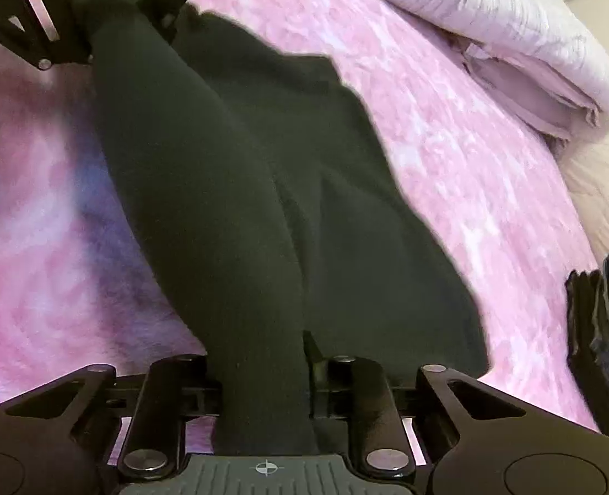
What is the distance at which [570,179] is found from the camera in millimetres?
838

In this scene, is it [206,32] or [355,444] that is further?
[206,32]

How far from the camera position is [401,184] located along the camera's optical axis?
1.121ft

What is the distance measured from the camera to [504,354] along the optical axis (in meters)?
0.332

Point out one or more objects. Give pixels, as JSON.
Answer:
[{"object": "dark green garment", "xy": [267, 192]}]

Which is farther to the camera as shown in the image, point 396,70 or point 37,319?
point 396,70

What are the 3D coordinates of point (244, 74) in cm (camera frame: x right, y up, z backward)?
(-3.8, 11.6, -25.6)

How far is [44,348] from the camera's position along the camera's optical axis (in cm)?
12.9

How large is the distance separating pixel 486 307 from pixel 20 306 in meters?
0.347

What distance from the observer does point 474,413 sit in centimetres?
7.7

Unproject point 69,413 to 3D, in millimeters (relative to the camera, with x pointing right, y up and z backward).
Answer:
(-43, -31, -63)

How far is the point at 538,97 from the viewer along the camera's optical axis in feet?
2.482

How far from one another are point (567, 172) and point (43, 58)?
1.051m

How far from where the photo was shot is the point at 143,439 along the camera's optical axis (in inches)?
2.32

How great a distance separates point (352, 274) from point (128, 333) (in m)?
0.126

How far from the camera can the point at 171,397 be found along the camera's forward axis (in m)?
0.074

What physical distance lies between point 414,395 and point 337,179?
0.191 m

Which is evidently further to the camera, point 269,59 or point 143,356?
point 269,59
